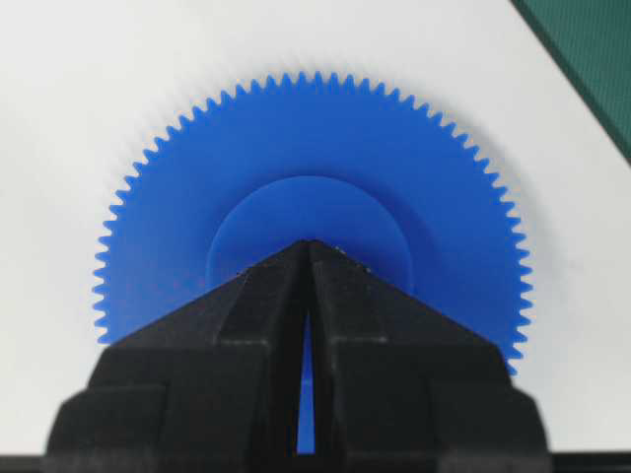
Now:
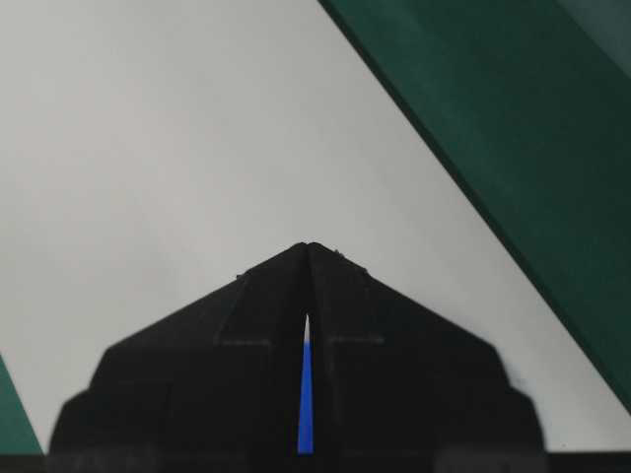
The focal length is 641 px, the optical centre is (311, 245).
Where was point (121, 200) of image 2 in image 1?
out of view
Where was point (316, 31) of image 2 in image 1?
out of view
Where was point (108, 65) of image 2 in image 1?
out of view
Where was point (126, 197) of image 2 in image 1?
out of view
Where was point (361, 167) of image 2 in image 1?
out of view
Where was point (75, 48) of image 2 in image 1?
out of view
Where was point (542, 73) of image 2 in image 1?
out of view
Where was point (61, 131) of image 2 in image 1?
out of view
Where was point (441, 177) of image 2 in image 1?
out of view
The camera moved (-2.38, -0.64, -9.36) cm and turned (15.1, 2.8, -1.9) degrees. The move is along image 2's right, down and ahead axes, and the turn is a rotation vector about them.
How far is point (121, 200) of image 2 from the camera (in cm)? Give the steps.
In image 1: out of view, so can't triangulate
Estimated depth: about 32.4 cm
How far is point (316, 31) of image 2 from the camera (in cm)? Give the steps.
In image 1: out of view, so can't triangulate
Estimated depth: about 35.3 cm
